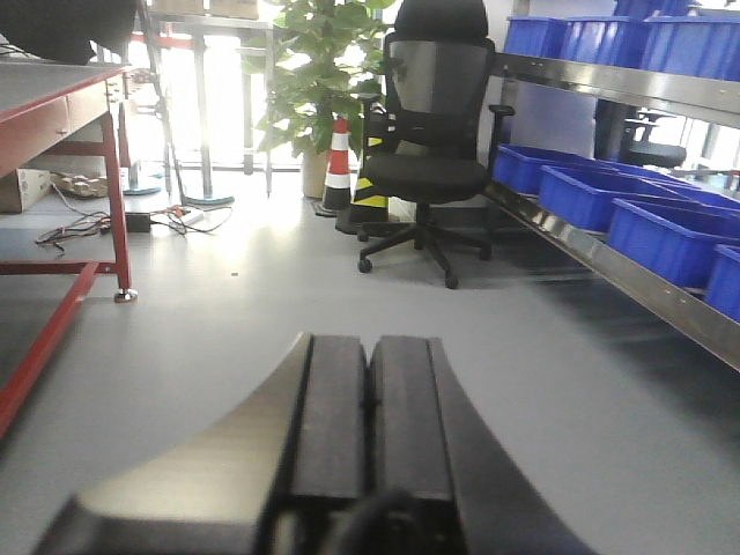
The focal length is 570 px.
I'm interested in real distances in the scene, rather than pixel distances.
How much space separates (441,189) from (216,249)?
104.5cm

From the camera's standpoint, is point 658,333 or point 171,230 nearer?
point 658,333

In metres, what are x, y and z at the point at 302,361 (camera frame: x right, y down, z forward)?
(-0.010, 0.021, 0.107)

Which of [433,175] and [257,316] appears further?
[433,175]

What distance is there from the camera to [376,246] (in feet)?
8.02

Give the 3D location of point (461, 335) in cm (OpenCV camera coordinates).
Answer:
(36.3, 29.7, 195.9)

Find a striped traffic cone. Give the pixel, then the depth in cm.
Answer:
(338, 162), 306.4 cm

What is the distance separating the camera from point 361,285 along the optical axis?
229.2 cm

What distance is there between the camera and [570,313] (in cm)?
215.8

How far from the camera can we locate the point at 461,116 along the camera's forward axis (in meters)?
2.56

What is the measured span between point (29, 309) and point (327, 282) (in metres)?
1.05

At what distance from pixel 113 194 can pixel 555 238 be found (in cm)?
156.5

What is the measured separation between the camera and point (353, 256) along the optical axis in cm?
257.1

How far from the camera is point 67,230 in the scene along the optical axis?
2.65 metres

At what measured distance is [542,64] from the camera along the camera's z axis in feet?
7.16

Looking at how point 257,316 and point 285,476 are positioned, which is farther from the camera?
point 257,316

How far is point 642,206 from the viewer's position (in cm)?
187.6

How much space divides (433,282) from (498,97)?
103.0 centimetres
